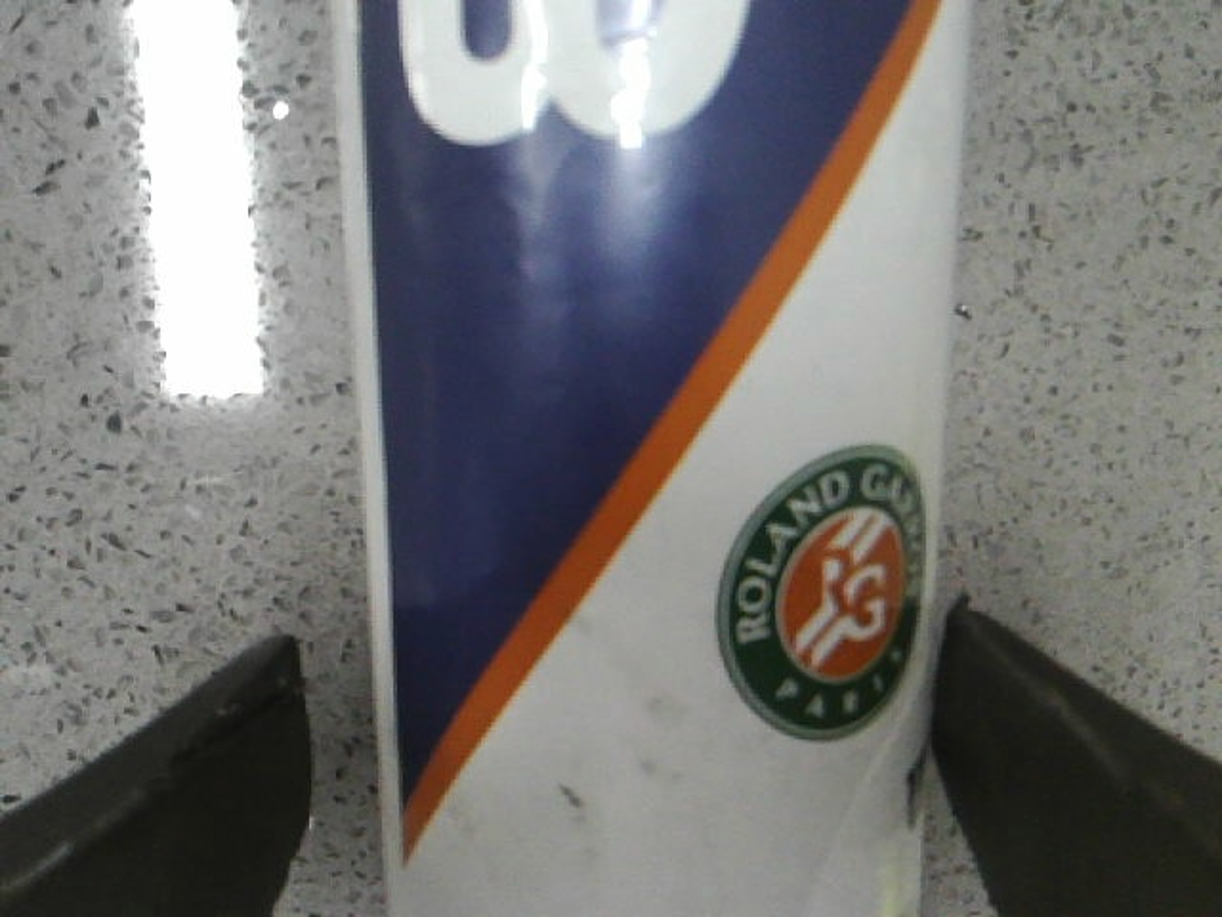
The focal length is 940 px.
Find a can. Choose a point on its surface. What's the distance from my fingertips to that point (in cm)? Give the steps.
Where the fingertips would meet: pixel (629, 694), depth ≈ 11.7 cm
Can: pixel (652, 228), depth ≈ 8.3 cm
Forward = object depth − fingertip depth = 8.3 − 11.7 = -3.4 cm
Right of the fingertips ≈ 0.1 cm
Down from the fingertips ≈ -5.0 cm
Total distance = √(forward² + right² + down²) = √((-3.4)² + 0.1² + (-5.0)²) = 6.0 cm
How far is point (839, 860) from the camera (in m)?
0.10
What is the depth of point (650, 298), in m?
0.08
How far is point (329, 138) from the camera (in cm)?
14.5
